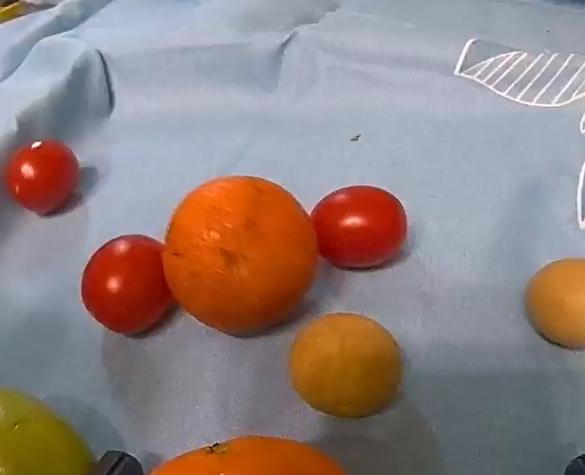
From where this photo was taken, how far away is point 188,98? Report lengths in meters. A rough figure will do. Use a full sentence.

In this image, the depth of point 188,98 is roughly 0.24 meters.

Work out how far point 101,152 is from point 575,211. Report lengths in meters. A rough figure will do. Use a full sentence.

A string stretched from point 101,152 to point 575,211 would measure 0.21 meters.

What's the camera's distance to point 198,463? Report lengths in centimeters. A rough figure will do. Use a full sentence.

The z-distance from the camera to point 198,463 is 7 centimeters.

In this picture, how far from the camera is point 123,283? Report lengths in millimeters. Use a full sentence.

The distance from the camera to point 123,283 is 132 millimeters.

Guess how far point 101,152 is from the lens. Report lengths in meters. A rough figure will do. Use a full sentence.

Measured from the camera, point 101,152 is 0.23 meters away.

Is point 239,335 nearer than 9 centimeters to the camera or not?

nope

